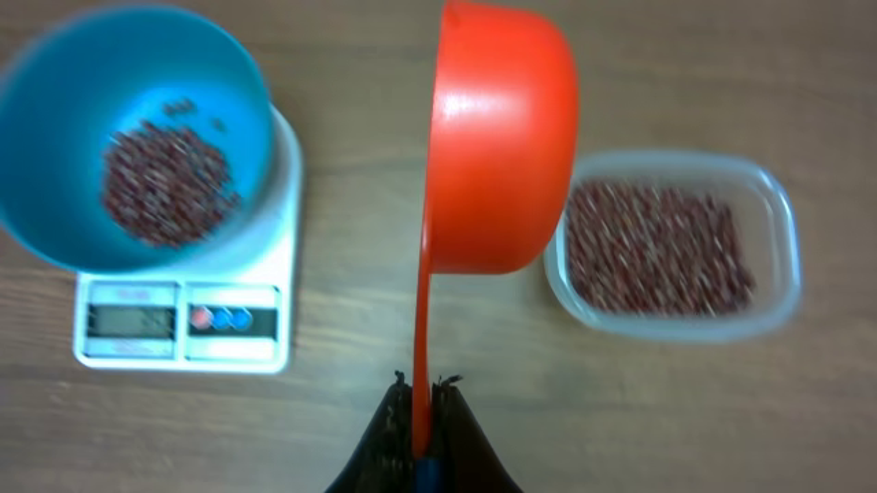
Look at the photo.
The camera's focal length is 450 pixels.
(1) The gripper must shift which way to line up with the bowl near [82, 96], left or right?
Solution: left
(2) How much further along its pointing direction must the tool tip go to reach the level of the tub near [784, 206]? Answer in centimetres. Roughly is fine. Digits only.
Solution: 20
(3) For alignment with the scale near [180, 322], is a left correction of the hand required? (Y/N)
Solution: Y
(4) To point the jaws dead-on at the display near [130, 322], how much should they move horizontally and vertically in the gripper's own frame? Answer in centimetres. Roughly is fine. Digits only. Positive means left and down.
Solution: +22, +11
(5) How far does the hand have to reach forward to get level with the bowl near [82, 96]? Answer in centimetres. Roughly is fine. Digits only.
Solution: 23
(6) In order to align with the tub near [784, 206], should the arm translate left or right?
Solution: right
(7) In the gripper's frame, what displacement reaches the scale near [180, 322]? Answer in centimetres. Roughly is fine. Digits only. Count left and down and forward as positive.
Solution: +19, +11, +19
